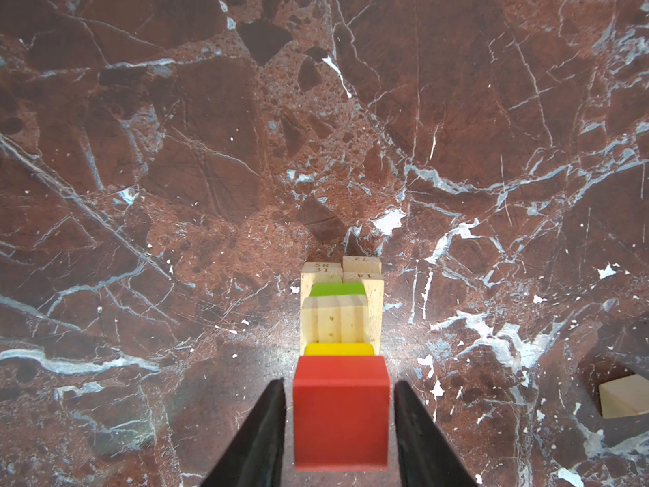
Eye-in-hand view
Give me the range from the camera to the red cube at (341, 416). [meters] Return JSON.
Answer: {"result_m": 0.083}
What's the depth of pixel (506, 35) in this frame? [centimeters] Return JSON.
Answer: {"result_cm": 16.0}
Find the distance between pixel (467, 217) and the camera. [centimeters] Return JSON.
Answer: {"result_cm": 17.9}
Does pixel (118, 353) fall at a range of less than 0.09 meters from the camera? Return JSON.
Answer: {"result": false}
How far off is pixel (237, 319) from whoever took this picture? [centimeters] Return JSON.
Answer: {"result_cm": 19.9}
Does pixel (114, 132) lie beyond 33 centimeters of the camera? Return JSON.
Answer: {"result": false}
